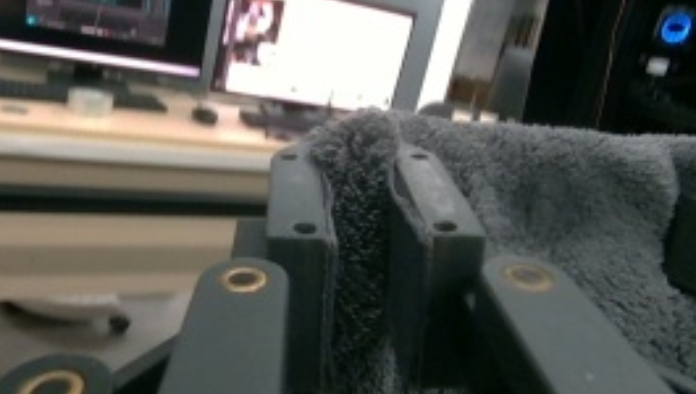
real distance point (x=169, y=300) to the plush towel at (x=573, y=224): 1.99 m
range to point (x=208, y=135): 1.38 m
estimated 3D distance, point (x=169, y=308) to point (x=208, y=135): 0.82 m
